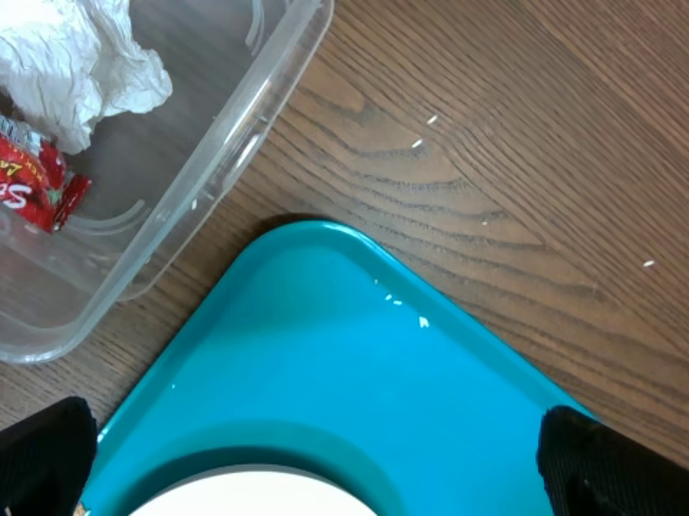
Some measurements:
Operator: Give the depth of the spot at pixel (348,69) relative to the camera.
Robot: About 237 millimeters.
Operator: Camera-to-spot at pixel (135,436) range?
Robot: About 244 millimeters.
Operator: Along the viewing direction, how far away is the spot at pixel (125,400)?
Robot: About 237 millimeters.
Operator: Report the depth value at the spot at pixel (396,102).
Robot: About 245 millimeters.
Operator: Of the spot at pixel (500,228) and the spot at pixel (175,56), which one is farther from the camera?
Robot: The spot at pixel (500,228).
